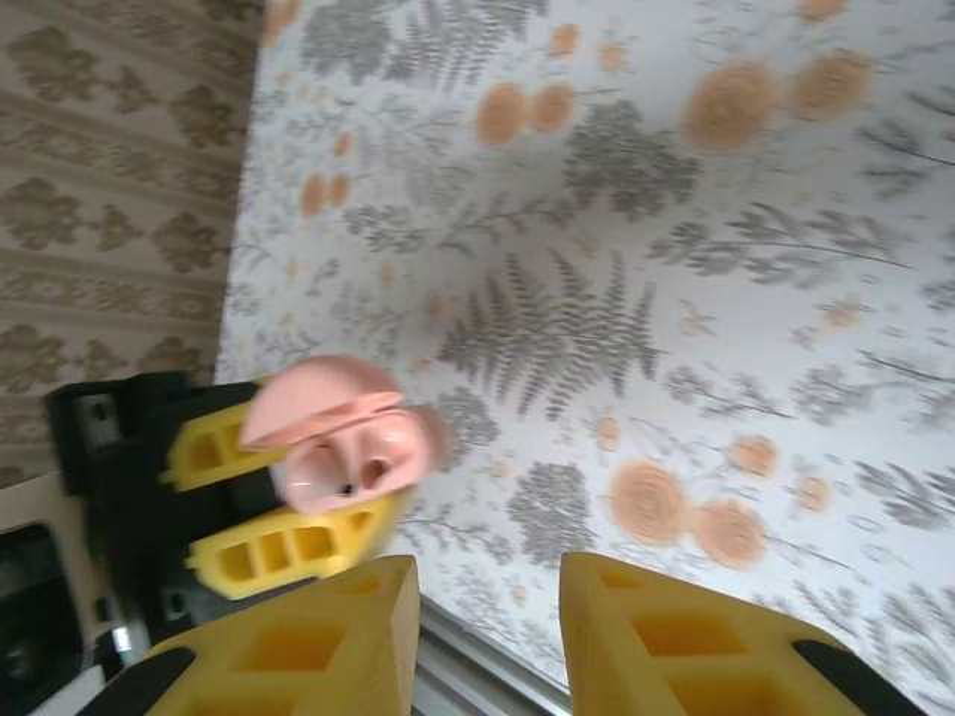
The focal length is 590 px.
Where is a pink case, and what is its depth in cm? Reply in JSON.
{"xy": [360, 448], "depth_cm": 15.9}
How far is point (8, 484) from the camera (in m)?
0.566
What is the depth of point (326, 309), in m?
0.491
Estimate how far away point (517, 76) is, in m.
0.363
